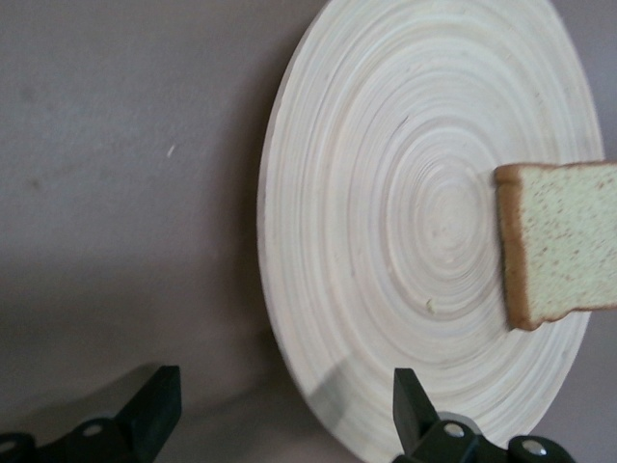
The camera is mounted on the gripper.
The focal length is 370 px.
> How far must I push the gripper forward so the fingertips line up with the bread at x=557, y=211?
10.3 centimeters along the approach axis.
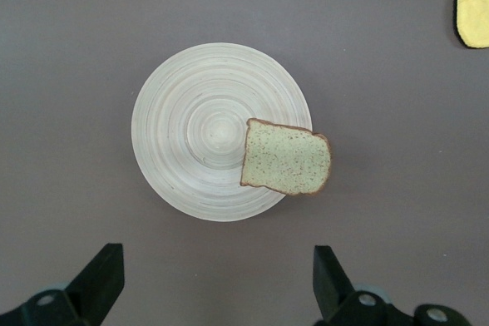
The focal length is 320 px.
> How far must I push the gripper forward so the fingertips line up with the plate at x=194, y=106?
39.7 centimeters along the approach axis.
